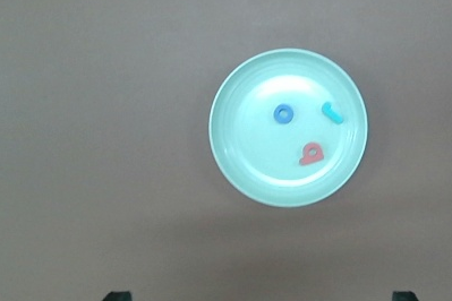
I need the width of the green plate. Report lengths in centimetres.
19.8
